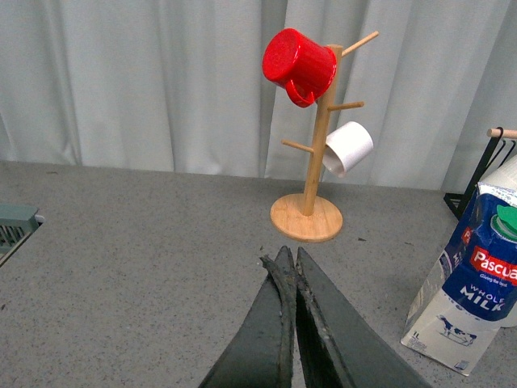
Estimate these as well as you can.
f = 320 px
the red mug at [300, 65] - width: 9.3 centimeters
the white cup at [349, 143] breadth: 6.0 centimeters
Distance (the red mug at [300, 65], the wooden mug tree at [304, 216]): 27.4 centimeters
the white cup at [349, 143] measured length: 9.1 centimeters
